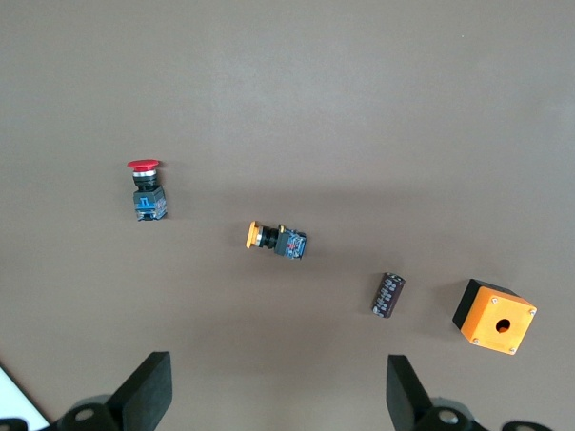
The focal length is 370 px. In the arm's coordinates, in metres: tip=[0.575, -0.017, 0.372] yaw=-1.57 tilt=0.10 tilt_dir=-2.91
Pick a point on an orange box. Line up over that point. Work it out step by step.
Orange box: pixel (493, 318)
Spot straight below the gripper: (290, 216)
Gap right in the image ≈ 0.280 m
Gap up in the image ≈ -0.138 m
Image right, in the arm's axes = (cos(yaw), sin(yaw)) = (cos(-1.57), sin(-1.57)) = (0.001, -1.000)
Image up, in the arm's axes = (-sin(yaw), cos(yaw)) = (1.000, 0.001)
Move = gap right × image right + gap up × image up = 0.280 × (0.001, -1.000) + (-0.138) × (1.000, 0.001) = (-0.138, -0.280) m
Target = tip + move = (0.575, -0.017) + (-0.138, -0.280) = (0.437, -0.297) m
Length of the move = √((-0.138)² + (-0.280)²) = 0.312 m
Lined up to begin with (within 0.02 m)? 0.312 ≥ 0.02, so no
